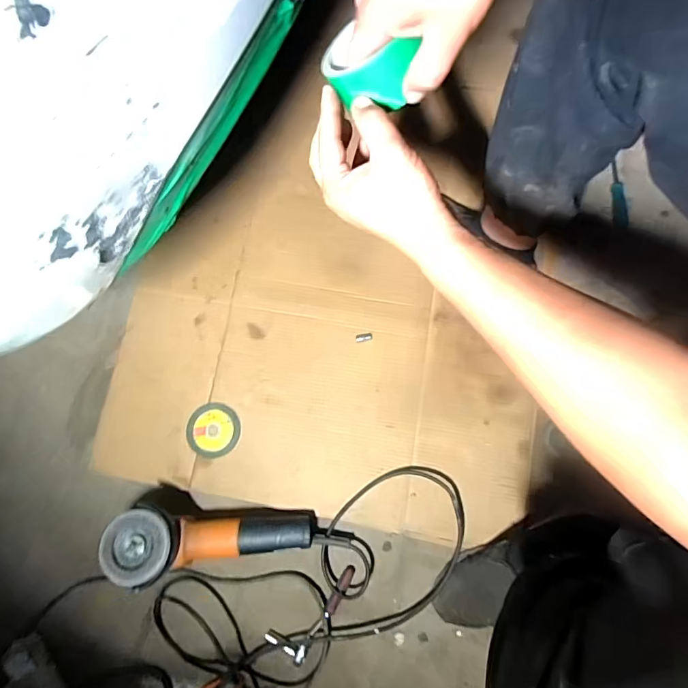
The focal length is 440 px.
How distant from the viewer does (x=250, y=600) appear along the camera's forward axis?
2.181ft

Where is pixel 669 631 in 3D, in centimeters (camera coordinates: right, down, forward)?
(16.1, 14.2, 21.9)

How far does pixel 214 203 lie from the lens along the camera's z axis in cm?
80.1

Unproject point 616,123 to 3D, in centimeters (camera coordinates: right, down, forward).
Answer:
(24.4, -19.8, 39.7)

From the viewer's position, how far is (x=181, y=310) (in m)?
0.756

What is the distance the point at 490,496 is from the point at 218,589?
434 millimetres

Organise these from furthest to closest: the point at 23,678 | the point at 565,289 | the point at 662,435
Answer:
1. the point at 23,678
2. the point at 565,289
3. the point at 662,435

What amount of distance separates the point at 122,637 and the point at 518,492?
0.635 metres

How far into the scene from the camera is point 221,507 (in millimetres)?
703

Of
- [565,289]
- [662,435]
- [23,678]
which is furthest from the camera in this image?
[23,678]

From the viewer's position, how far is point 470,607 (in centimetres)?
63.1

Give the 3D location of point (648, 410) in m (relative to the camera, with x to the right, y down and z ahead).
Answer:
(0.177, 0.039, 0.258)

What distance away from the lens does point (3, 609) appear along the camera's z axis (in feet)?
2.105

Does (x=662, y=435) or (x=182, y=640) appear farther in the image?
(x=182, y=640)

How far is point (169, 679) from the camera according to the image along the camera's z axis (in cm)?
65.8

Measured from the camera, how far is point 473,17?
0.299 meters

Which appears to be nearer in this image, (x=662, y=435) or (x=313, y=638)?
(x=662, y=435)

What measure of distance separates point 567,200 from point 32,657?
945mm

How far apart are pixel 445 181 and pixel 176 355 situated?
0.559 meters

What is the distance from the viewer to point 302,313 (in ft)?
2.474

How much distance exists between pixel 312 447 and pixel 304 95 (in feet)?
2.093

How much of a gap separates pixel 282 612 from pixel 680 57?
2.512 feet

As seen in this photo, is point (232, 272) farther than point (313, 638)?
Yes
